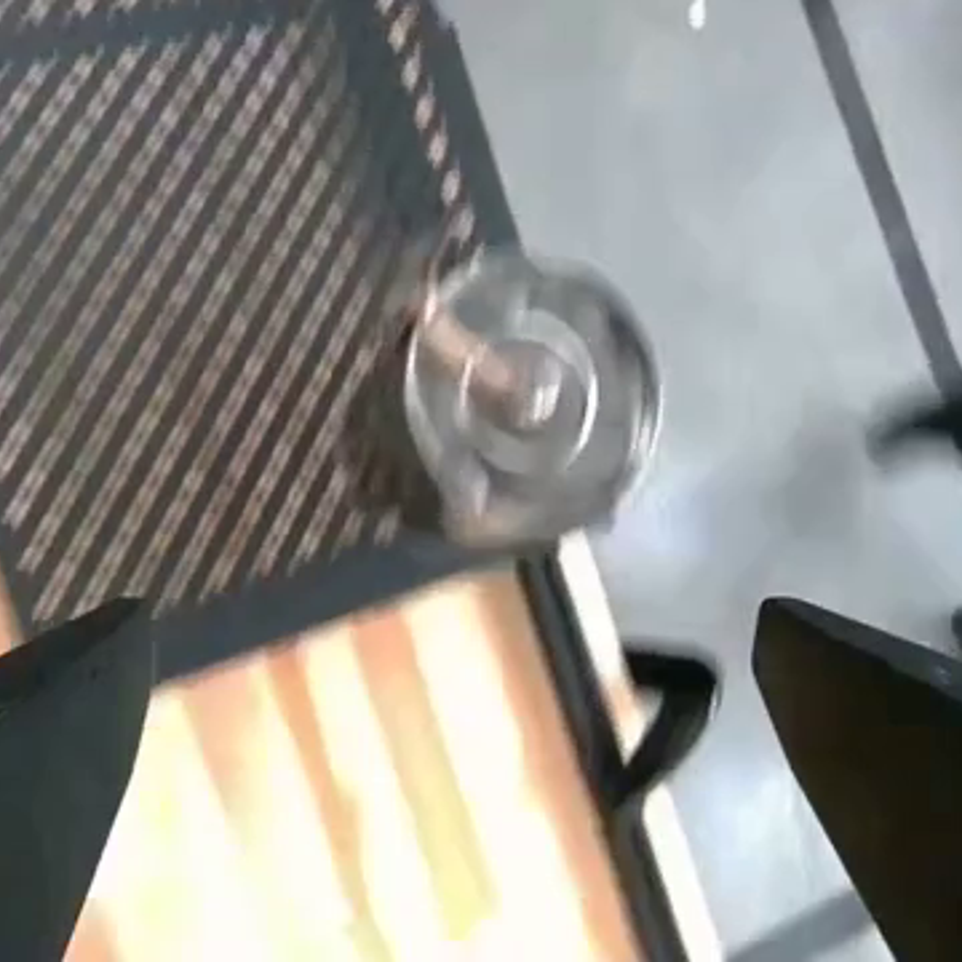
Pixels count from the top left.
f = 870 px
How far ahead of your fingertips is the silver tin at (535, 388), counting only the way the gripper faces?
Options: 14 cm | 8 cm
14 cm

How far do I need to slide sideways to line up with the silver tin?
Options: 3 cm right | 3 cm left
3 cm right

